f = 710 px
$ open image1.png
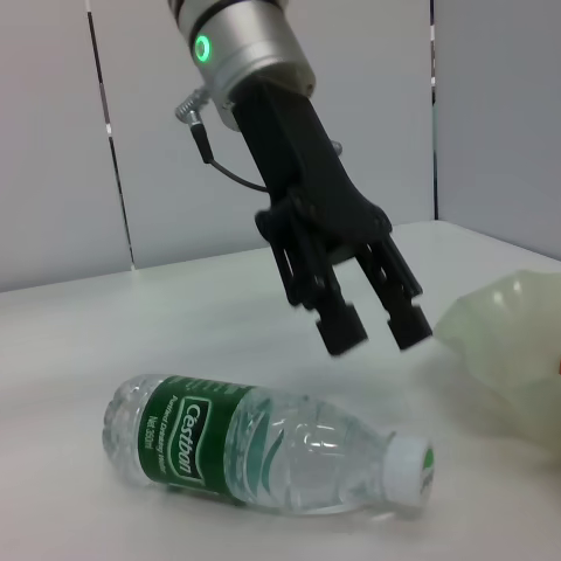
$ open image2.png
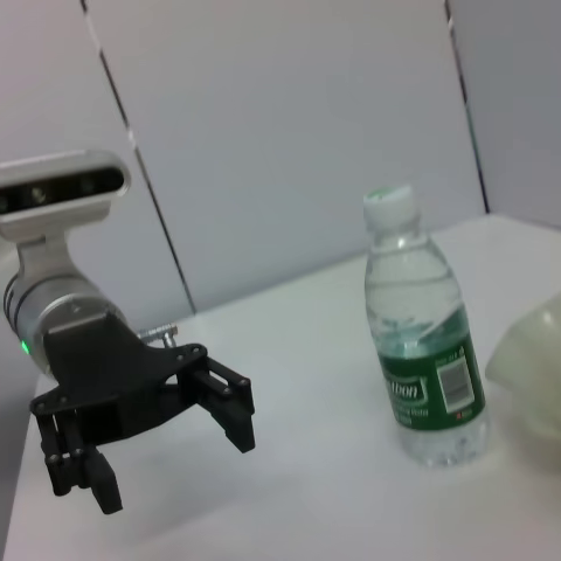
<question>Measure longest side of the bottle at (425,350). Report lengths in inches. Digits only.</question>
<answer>7.0</answer>
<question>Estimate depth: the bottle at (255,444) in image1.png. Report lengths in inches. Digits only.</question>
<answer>13.9</answer>
